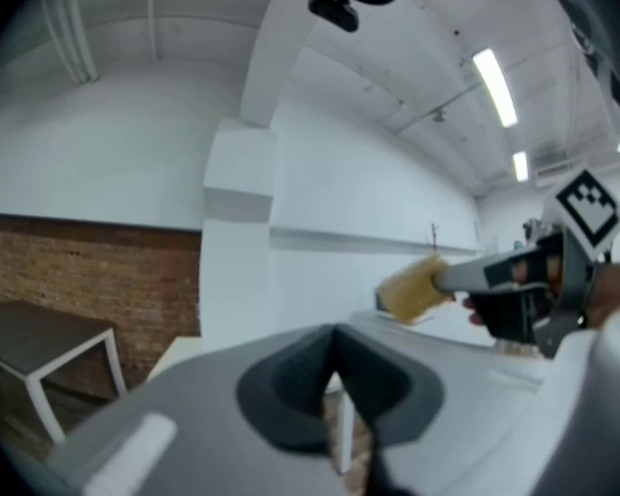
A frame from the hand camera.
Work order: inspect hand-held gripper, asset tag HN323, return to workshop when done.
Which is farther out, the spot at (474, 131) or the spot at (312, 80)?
The spot at (474, 131).
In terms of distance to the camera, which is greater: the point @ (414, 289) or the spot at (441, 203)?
The spot at (441, 203).
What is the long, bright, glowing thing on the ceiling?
It is a ceiling light.
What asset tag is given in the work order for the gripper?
HN323
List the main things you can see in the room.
Table, brick wall, white walls, ceiling lights, hand-held gripper
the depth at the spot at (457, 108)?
Roughly 1.50 meters.
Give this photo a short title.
Gripper at work in a white room
